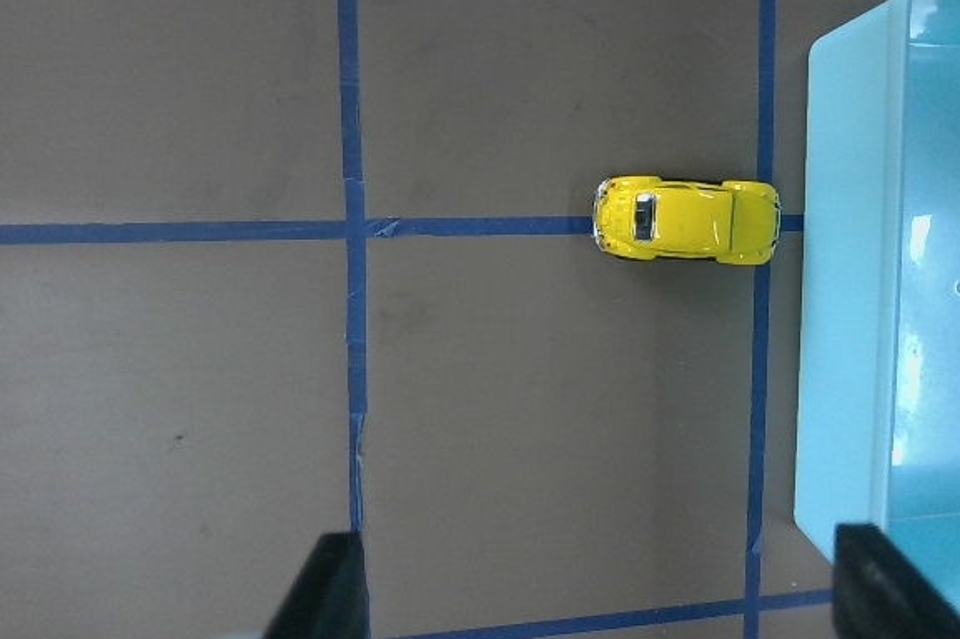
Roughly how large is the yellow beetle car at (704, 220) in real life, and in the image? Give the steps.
Physical span ≈ 10.5 cm
Endpoints: (593, 216), (779, 224)
Span in the image = √((779 − 593)² + (224 − 216)²) = 186 px
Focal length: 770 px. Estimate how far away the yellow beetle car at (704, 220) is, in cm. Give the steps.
Depth = focal length × physical span / span in the image = 770 × 10.5 / 186 = 43.5 cm
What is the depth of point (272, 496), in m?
0.422
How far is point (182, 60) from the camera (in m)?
0.391
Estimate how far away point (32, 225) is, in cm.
38.6
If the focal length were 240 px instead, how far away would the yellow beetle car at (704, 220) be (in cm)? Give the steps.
Depth = focal length × physical span / span in the image = 240 × 10.5 / 186 = 13.5 cm
